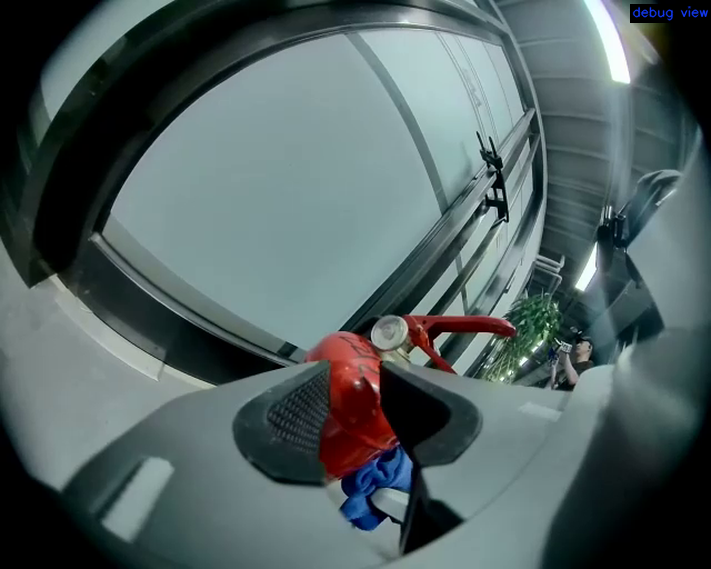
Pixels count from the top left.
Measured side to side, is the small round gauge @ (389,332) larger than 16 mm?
yes

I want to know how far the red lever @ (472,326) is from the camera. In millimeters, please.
120 mm

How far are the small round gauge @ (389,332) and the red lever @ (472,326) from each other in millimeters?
72 mm

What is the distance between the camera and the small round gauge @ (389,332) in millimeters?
145 mm

